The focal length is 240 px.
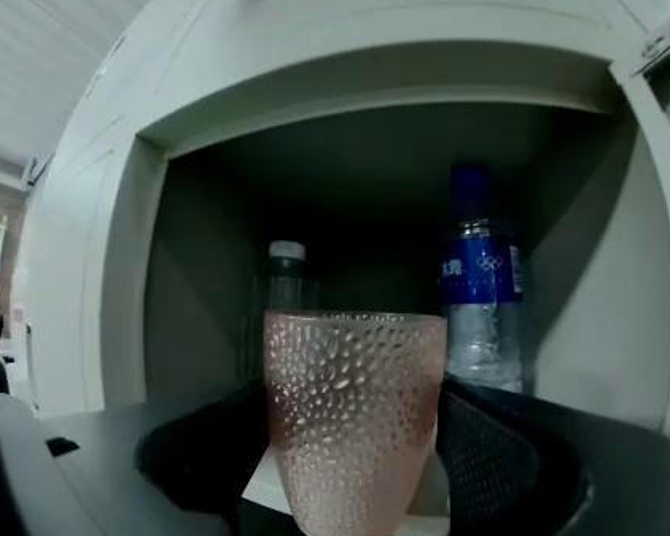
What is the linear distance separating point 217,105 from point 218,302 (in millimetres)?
172

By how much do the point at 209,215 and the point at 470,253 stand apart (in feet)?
0.720

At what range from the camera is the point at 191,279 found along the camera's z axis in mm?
191

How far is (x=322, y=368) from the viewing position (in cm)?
6.9

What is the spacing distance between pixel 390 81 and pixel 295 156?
12.6 centimetres

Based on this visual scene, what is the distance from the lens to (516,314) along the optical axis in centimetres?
14.3

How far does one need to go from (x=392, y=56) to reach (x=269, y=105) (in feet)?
0.192

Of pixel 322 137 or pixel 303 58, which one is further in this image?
pixel 322 137

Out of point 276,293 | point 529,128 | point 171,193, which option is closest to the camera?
point 529,128

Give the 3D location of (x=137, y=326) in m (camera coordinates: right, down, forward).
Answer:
(-0.115, 0.034, 0.118)

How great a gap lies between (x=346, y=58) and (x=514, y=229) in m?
0.162

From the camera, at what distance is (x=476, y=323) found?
155mm

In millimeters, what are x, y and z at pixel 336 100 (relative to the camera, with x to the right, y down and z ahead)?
(0, -74, 93)

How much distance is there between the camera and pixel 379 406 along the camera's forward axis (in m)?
0.067

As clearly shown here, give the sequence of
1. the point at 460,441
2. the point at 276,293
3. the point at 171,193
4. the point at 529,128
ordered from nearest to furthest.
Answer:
the point at 460,441
the point at 529,128
the point at 171,193
the point at 276,293

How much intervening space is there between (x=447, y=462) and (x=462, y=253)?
0.134m

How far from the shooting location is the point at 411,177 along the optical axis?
0.203 metres

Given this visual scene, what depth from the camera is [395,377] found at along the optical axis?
6.6 centimetres

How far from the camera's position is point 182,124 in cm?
11.0

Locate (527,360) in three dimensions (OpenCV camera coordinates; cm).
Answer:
(15.1, 7.4, 15.1)

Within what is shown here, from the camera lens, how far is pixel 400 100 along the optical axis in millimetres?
88

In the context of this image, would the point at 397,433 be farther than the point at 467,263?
No

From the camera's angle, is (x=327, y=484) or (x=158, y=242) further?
(x=158, y=242)
